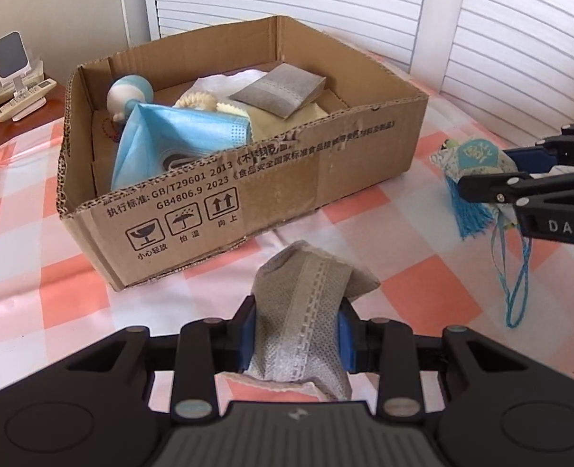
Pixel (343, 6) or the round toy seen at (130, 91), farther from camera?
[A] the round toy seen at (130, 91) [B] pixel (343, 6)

[B] pixel (343, 6)

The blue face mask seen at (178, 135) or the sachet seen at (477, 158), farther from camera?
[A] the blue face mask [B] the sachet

[A] the blue face mask

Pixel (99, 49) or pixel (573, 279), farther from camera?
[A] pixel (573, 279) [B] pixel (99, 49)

[B] pixel (99, 49)

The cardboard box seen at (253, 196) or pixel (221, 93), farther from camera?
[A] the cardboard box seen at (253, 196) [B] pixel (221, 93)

[B] pixel (221, 93)

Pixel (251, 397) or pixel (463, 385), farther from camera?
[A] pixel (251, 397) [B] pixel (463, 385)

[A] pixel (251, 397)

